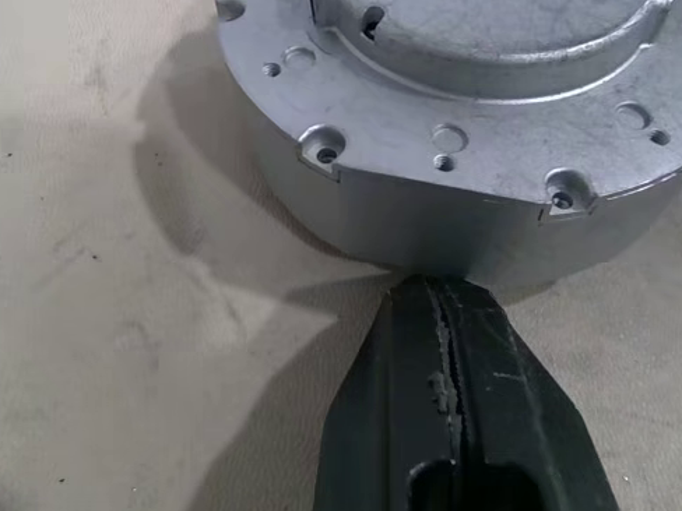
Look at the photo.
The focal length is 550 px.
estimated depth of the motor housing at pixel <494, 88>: 77 mm
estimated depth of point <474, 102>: 79 mm
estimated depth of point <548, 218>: 72 mm
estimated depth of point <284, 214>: 114 mm
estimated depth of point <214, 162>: 122 mm
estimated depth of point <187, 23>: 144 mm
